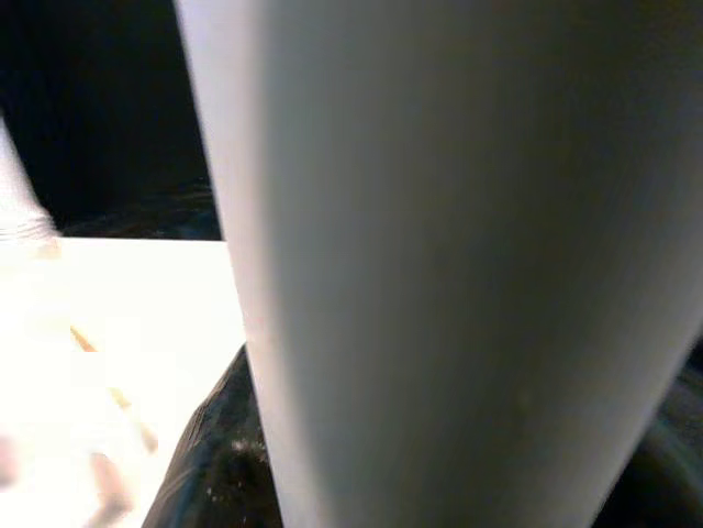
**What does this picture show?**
It shows a blurry, smooth grey object very close to the camera, with a very bright white surface to the left and dark areas around it.

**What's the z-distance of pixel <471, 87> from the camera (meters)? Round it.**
0.03 m from the camera.

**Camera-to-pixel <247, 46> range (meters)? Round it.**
It's roughly 0.04 m from the lens.

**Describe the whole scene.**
A large, smooth grey shape that narrows toward the bottom takes up most of the view and is out of focus. To its left is an overexposed white surface with a few faint orange and pinkish marks. The upper left is nearly black, and dark, shiny material shows near the bottom.

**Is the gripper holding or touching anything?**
I can't tell, because no gripper fingers can be made out clearly and a blurry grey object fills much of the view.

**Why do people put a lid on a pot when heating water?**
A lid traps heat and steam, so the water boils sooner.

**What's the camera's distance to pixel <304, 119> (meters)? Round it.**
Looks like 0.04 m.

